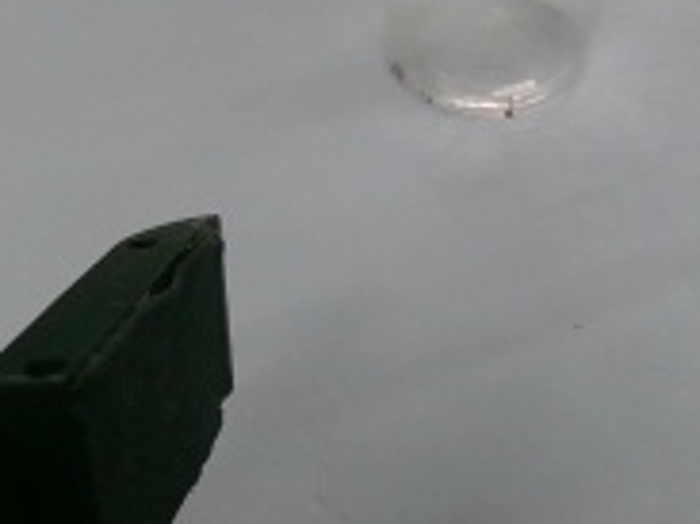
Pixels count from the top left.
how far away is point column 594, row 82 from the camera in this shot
7.6 inches
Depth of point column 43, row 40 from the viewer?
8.3 inches
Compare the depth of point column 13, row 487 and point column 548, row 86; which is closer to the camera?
point column 13, row 487
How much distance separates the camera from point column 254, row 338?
6.3 inches
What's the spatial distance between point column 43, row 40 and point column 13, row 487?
6.5 inches
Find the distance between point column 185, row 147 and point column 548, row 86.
3.3 inches
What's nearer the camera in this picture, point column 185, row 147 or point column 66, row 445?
point column 66, row 445
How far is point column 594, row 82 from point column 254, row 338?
4.0 inches
